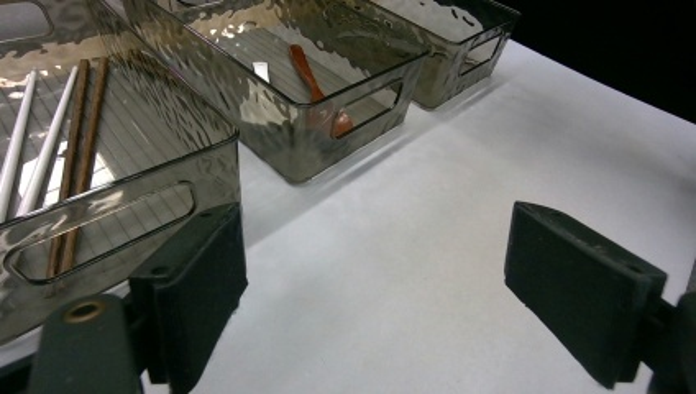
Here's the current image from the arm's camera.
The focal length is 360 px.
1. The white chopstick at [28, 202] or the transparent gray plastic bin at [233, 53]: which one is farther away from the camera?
The transparent gray plastic bin lies farther out.
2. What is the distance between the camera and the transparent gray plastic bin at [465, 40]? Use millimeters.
The camera is 336 mm from the transparent gray plastic bin at [465, 40].
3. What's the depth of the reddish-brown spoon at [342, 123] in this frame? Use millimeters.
Depth: 316 mm.
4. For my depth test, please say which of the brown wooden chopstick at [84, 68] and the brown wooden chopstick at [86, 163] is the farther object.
Farther: the brown wooden chopstick at [84, 68]
